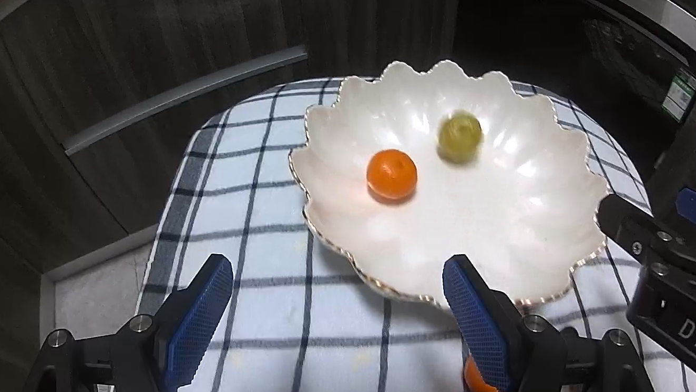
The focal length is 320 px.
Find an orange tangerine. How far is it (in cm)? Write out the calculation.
Position in the image: (391, 176)
Edges: (366, 178), (417, 174)
Apparent span = √((417 − 366)² + (178 − 174)²) = 51 px
Actual span ≈ 4.5 cm
Depth = focal length × actual span / apparent span = 320 × 4.5 / 51 = 28.2 cm
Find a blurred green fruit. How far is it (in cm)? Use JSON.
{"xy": [458, 137], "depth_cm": 30.5}
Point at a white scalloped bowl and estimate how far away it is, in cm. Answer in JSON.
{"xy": [515, 236], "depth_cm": 25.6}
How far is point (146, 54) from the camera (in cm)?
50.0
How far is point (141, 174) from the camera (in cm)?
65.4
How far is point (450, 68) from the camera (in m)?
0.344
